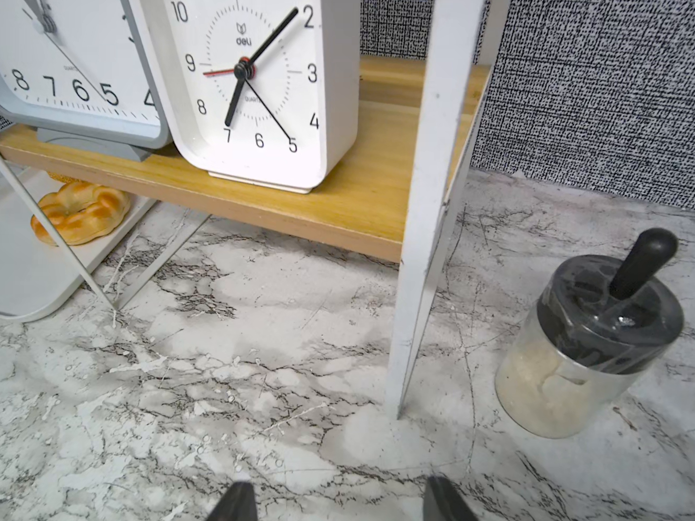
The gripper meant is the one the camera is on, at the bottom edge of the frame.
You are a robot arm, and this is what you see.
[request] Report the small white square clock @ [257, 87]'s offset above or below the gripper's aim line in the tool frame. Use millimeters.
[reply] up 97 mm
[request] Report the grey rectangular clock @ [64, 65]'s offset above or below the gripper's aim line in the tool frame. Use millimeters.
[reply] up 109 mm
[request] How far left or right should I steer the arm to line up with the grey rectangular clock @ [64, 65] in millimeters?
[reply] left 154 mm
[request] How far should you strafe to line up with the black knobbed lid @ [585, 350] in millimeters?
[reply] right 131 mm
[request] quick check: the small white square clock @ [257, 87] left or right of the tool tip
[reply] left
